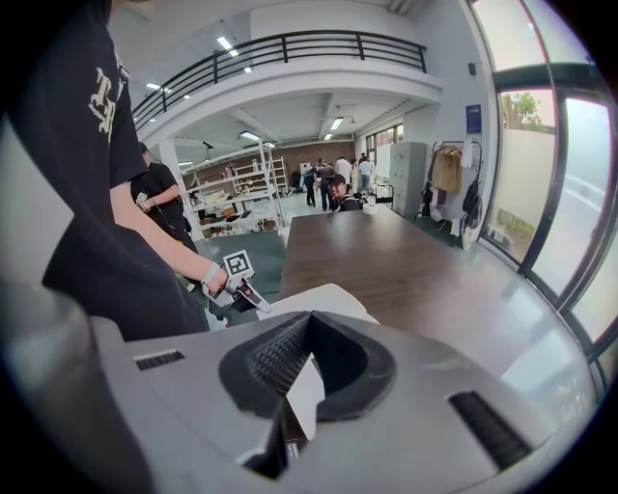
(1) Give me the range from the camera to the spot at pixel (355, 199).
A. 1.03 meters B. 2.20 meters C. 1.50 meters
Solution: C. 1.50 meters
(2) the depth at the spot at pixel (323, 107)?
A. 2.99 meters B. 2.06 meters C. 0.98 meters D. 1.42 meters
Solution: A. 2.99 meters
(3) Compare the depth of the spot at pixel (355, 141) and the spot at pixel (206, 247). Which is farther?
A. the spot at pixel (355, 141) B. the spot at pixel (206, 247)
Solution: A. the spot at pixel (355, 141)
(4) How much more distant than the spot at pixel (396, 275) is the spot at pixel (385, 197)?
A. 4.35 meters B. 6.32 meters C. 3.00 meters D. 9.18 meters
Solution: C. 3.00 meters
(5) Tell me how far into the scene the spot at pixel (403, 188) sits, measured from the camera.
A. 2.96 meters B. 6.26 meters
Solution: A. 2.96 meters
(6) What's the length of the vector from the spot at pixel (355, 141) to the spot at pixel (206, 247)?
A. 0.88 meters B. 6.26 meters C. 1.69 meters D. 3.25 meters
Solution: B. 6.26 meters
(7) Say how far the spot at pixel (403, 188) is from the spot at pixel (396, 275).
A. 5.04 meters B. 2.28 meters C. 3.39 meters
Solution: C. 3.39 meters
